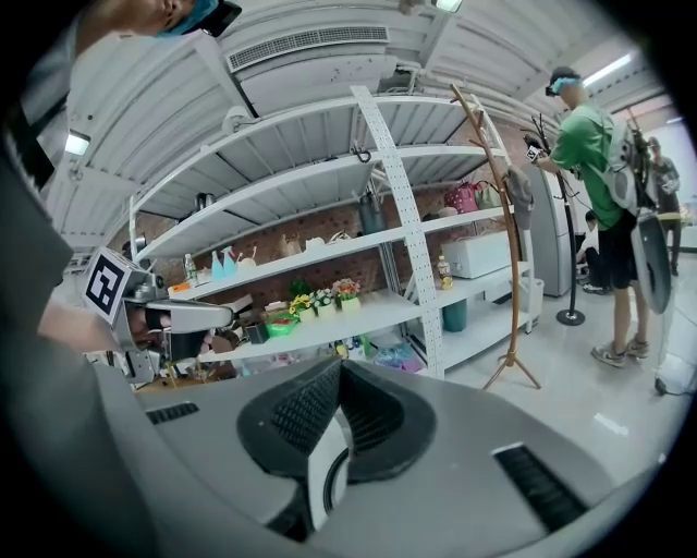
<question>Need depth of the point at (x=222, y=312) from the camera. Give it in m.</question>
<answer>Maybe 0.180 m.</answer>
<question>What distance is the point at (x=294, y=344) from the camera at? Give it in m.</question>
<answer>Approximately 0.825 m.</answer>
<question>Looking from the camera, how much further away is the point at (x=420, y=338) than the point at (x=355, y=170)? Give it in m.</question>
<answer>Around 0.374 m, I think.</answer>
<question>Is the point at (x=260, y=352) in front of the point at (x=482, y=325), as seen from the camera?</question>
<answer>yes</answer>
